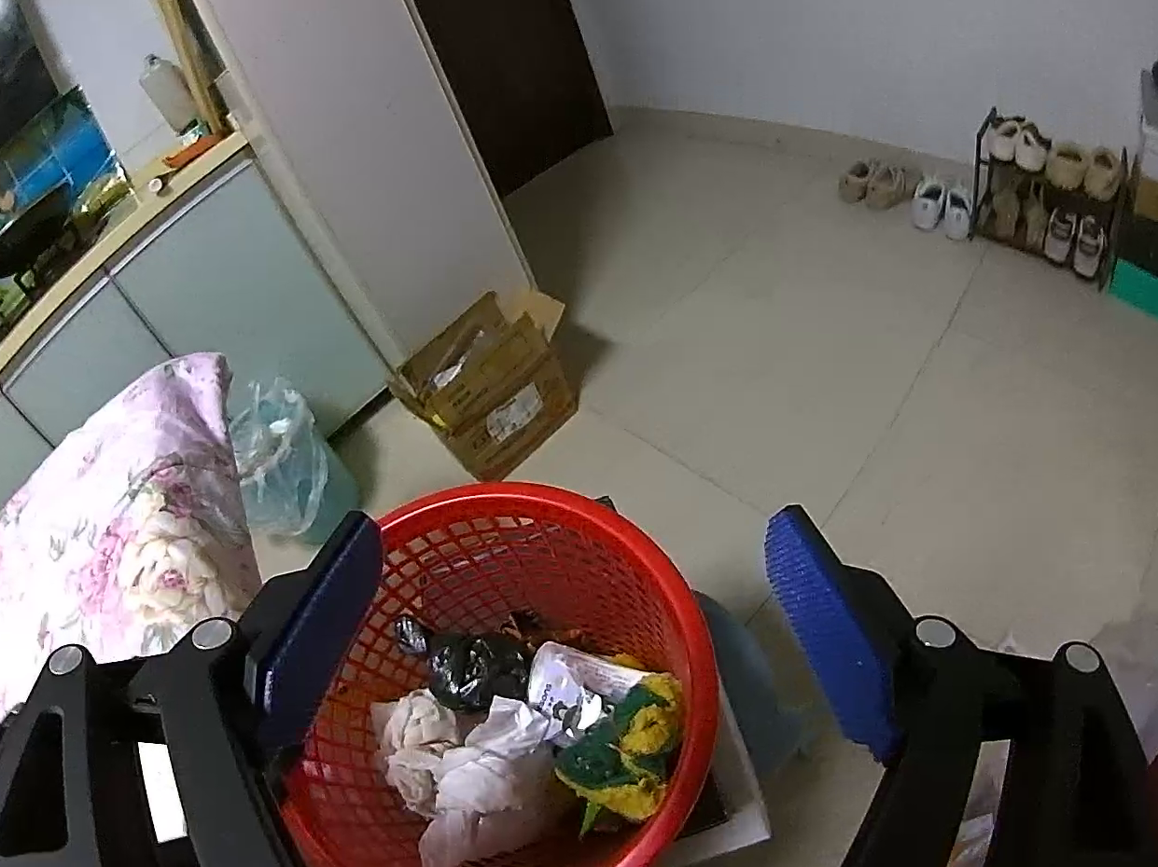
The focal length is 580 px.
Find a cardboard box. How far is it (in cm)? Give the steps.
Position in the image: (494, 391)
Opposite edges: (438, 436), (557, 323)
Span in pixels = sqrt((557 - 438)^2 + (436 - 323)^2) = 164 px
Actual span ≈ 30.7 cm
Depth = focal length * actual span / span in pixels = 580 * 30.7 / 164 = 108.6 cm
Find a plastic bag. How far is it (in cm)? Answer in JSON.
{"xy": [286, 466], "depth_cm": 101.6}
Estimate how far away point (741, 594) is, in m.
0.833
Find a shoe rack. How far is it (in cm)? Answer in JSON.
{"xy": [991, 176], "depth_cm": 108.6}
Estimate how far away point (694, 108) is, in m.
1.973
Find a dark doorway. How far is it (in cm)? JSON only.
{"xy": [504, 29], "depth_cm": 182.2}
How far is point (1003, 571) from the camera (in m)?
0.682
